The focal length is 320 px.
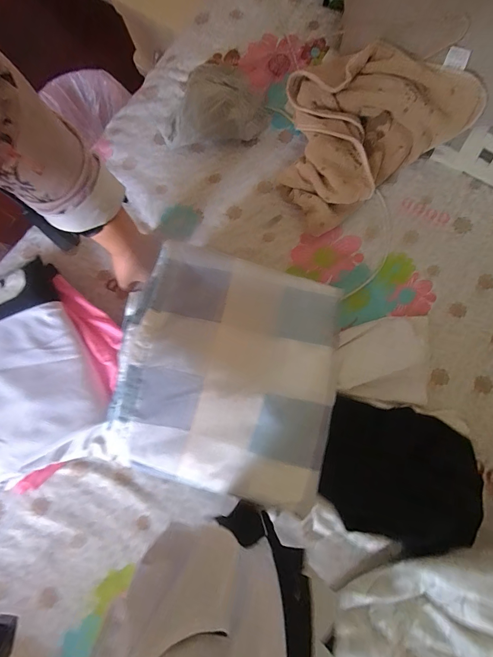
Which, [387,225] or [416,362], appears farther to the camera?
[387,225]

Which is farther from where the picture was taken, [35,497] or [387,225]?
[387,225]

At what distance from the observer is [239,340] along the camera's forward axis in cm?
42.8

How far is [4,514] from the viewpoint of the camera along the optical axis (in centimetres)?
46.8

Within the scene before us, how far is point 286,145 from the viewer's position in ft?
1.881

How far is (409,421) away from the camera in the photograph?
47.8 centimetres

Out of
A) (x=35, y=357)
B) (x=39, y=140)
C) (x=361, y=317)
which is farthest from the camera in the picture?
(x=361, y=317)

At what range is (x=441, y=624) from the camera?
399mm

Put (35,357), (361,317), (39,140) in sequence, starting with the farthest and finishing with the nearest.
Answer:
(361,317), (35,357), (39,140)

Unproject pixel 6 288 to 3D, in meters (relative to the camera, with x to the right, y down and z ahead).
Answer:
(-0.348, -0.059, 0.457)

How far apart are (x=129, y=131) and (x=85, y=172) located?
0.998 feet

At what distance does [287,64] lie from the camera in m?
0.589

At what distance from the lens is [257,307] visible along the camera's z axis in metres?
0.446

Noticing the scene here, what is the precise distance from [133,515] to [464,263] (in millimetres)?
651

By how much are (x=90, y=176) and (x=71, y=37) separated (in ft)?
5.598

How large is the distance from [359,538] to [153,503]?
0.294 m

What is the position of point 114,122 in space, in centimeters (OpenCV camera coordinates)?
(-24.3, -37.7, 57.1)

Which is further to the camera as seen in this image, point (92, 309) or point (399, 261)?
point (399, 261)

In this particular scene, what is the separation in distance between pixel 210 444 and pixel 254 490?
7.6 centimetres

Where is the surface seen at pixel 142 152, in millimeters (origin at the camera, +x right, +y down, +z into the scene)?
(-180, -305, 542)

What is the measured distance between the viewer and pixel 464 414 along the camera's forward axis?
0.502 meters

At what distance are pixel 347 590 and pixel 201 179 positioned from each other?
64.3 centimetres

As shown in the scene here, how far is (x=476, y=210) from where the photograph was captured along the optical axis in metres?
0.567
